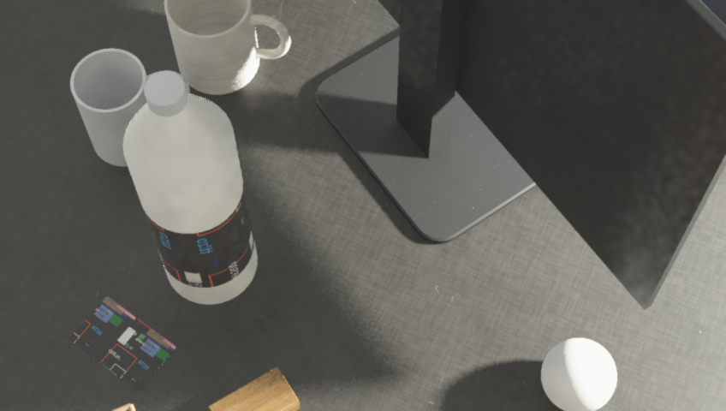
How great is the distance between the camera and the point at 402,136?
1252mm

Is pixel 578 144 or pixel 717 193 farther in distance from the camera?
pixel 717 193

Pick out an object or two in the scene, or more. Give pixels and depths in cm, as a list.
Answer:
- ball (579,375): 108.2 cm
- mug (110,90): 124.3 cm

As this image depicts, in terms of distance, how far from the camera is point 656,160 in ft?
2.960

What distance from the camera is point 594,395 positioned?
42.71 inches

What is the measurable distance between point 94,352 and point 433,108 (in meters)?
0.385

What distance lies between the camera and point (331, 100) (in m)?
1.271

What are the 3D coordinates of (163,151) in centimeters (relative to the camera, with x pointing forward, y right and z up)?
(95.4, -15.1, 4.1)

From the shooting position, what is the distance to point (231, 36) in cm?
120.6

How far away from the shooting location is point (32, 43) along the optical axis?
51.79 inches

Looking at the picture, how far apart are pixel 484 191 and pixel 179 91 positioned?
0.399 metres

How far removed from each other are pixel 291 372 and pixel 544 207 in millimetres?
296

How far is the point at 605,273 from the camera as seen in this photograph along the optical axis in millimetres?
1195

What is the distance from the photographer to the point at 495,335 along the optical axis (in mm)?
1167

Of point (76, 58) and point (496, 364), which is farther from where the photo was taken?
point (76, 58)

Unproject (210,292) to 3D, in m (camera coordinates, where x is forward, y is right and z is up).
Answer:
(1.156, -0.141, -0.080)

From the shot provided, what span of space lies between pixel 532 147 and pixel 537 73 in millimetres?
102

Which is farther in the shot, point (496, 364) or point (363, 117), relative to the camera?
point (363, 117)
